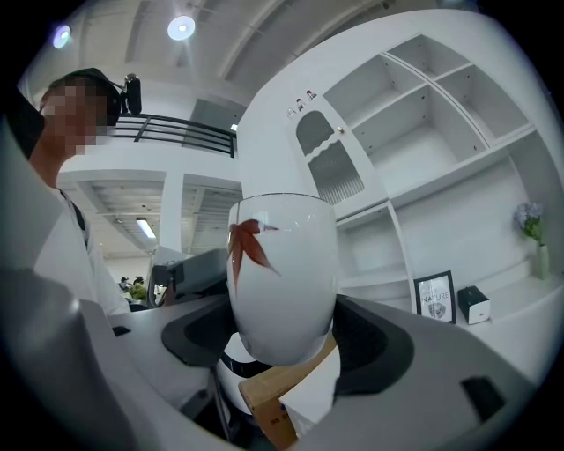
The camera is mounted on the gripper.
Seen from the camera, the point at (349,132) lies at a depth of 0.42 metres.
From the lens, the point at (279,240) is about 0.06 metres away.
Of the point at (399,240) and the point at (256,251), the one farther from the camera is the point at (399,240).
